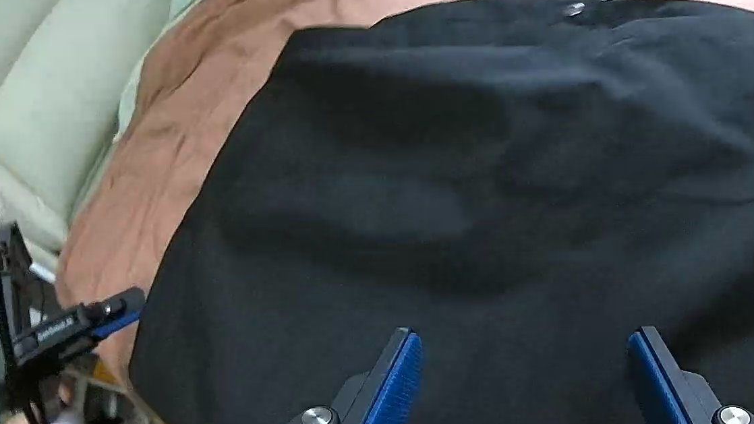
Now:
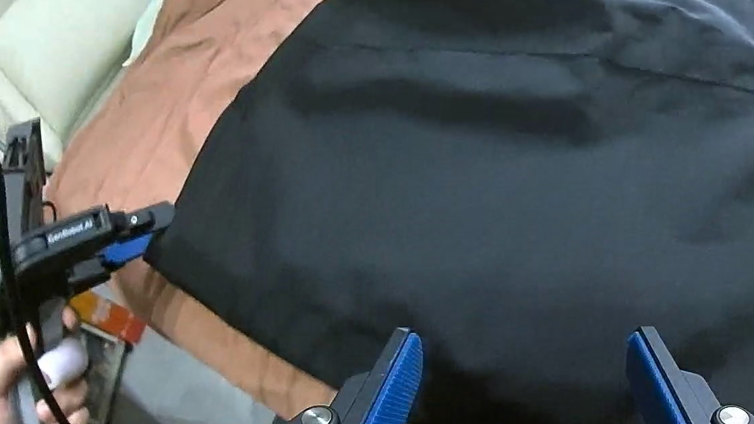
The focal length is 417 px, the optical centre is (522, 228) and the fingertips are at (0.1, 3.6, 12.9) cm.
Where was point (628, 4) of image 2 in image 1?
[538, 89]
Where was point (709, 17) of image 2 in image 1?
[643, 89]
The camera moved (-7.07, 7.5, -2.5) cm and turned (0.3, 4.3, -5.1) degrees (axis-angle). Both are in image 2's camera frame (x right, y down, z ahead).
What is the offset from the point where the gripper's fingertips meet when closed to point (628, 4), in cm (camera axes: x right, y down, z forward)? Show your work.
Match in image 1: (538, 89)
Lens distortion: too large to triangulate
Depth by eye ≈ 24.4 cm
Right of the camera ≈ 7.1 cm
Down from the camera ≈ -15.1 cm
Offset = (right, down, depth) - fingertips = (7.1, -15.1, 24.4) - (0.1, 3.6, 12.9) = (7.0, -18.7, 11.5) cm
Between the fingers? no
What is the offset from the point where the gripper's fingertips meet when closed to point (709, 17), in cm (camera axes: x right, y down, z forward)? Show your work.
Match in image 1: (643, 89)
Lens distortion: too large to triangulate
Depth by eye ≈ 23.3 cm
Right of the camera ≈ 12.5 cm
Down from the camera ≈ -14.2 cm
Offset = (right, down, depth) - fingertips = (12.5, -14.2, 23.3) - (0.1, 3.6, 12.9) = (12.4, -17.8, 10.4) cm
Between the fingers? no
